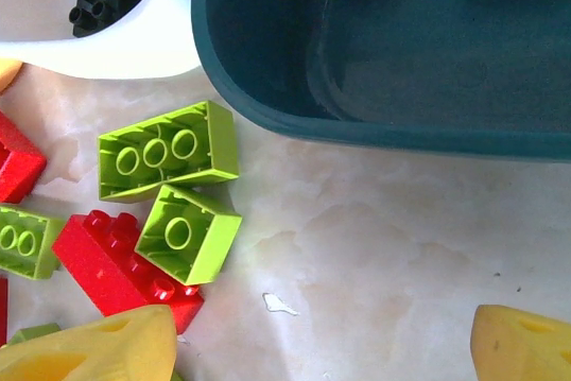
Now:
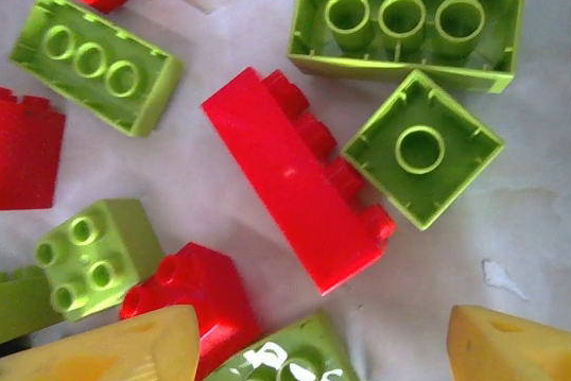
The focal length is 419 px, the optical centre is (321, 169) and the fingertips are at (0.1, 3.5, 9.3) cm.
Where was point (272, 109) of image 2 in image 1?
[85, 236]
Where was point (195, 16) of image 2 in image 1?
[71, 186]
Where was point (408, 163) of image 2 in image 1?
[174, 244]
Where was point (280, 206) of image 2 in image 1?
[99, 297]
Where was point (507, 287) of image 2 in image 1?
[282, 308]
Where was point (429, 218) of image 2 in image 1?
[187, 276]
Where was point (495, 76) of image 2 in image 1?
[207, 173]
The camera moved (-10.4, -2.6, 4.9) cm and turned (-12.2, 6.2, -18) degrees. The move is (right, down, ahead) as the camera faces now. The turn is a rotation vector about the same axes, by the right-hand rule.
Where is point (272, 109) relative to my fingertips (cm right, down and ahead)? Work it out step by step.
In image 1: (85, 236)
Lens distortion: small
With the camera's turn undone = (85, 236) rotated by (12.2, -6.2, 18) degrees = (24, 59)
Disparity in x = 24 − 272 = -248 px
Pixels from centre = 24 − 321 = -297 px
Depth = (focal length × move right − pixels from centre × move ahead) / disparity = (419 × (-10.4) − (-297) × 4.9) / (-248) = (-4357.6 − (-1455.3)) / (-248) = -2902.3 / (-248) = 11.7 cm
Right of the camera = (x − centre x) × depth / focal length = (272 − 321) × 11.7 / 419 = -1.4 cm
Down from the camera = (y − centre y) × depth / focal length = (109 − 169) × 11.7 / 419 = -1.7 cm
From the fingertips = (right, down, depth) − fingertips = (-1.4, -1.7, 11.7) − (0.1, 3.5, 9.3) = (-1.5, -5.2, 2.4) cm
Between the fingers? no
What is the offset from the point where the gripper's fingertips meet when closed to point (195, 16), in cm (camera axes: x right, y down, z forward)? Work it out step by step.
In image 1: (71, 186)
Lens distortion: small
With the camera's turn undone = (71, 186) rotated by (12.2, -6.2, 18) degrees = (18, 0)
Disparity in x = 18 − 195 = -177 px
Pixels from centre = 18 − 321 = -303 px
Depth = (focal length × move right − pixels from centre × move ahead) / disparity = (419 × (-10.4) − (-303) × 4.9) / (-177) = (-4357.6 − (-1484.7)) / (-177) = -2872.9 / (-177) = 16.2 cm
Right of the camera = (x − centre x) × depth / focal length = (195 − 321) × 16.2 / 419 = -4.9 cm
Down from the camera = (y − centre y) × depth / focal length = (16 − 169) × 16.2 / 419 = -5.9 cm
From the fingertips = (right, down, depth) − fingertips = (-4.9, -5.9, 16.2) − (0.1, 3.5, 9.3) = (-5.0, -9.4, 6.9) cm
Between the fingers? no
